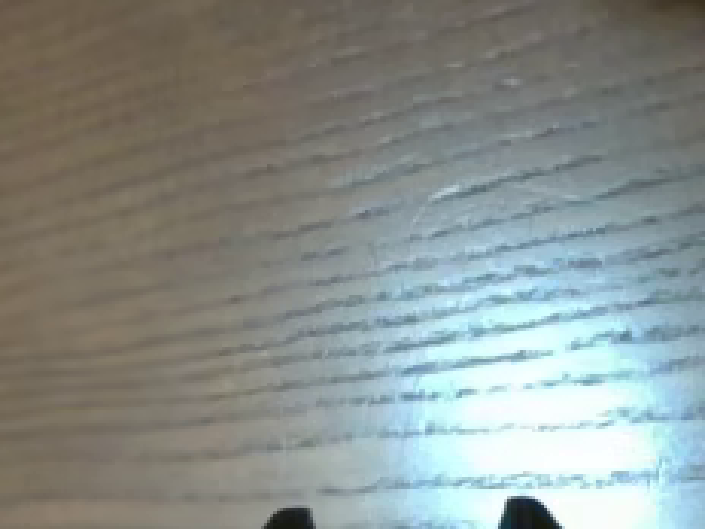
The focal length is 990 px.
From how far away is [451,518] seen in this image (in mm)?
192

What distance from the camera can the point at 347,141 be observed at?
6.81 inches

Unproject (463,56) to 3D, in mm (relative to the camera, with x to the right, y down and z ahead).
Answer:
(18, -34, 161)

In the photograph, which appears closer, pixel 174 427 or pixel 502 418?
pixel 502 418

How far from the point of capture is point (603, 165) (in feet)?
0.521

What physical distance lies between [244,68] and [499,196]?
51mm

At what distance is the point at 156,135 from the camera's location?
0.186 meters

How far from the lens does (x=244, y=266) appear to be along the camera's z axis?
7.44 inches

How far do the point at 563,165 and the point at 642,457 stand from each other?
55mm

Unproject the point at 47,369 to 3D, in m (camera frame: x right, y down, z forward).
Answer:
(-0.065, 0.022, 0.214)

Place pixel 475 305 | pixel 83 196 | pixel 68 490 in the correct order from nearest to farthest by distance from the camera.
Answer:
pixel 475 305, pixel 83 196, pixel 68 490

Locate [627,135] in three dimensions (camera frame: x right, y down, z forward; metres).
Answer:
(0.044, -0.021, 0.156)

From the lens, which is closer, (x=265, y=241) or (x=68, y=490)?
(x=265, y=241)

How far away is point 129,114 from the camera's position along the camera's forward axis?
0.186 metres

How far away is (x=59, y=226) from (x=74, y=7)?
4.4cm

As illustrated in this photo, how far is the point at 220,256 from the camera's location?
190 mm

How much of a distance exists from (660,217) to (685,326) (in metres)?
0.019

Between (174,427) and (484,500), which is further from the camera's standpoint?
(174,427)

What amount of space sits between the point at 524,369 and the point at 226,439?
0.213 ft

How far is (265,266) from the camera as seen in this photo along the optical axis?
18.7cm

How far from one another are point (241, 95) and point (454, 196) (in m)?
0.042

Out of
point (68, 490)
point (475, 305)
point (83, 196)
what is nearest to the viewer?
point (475, 305)

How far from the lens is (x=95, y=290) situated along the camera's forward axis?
203 mm
